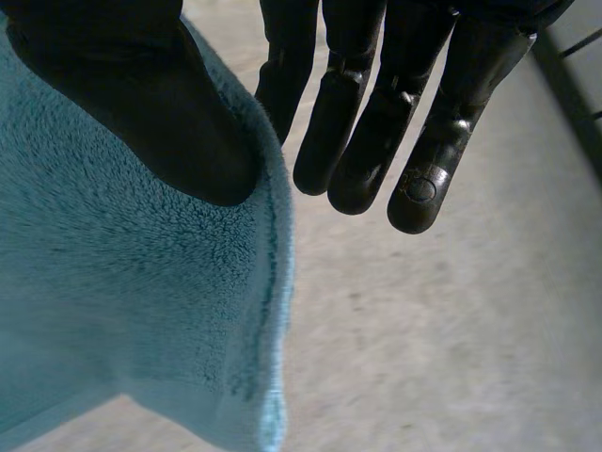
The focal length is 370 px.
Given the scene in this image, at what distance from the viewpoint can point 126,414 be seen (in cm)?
48.8

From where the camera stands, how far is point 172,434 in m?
0.501

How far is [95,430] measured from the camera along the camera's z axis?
0.471 m
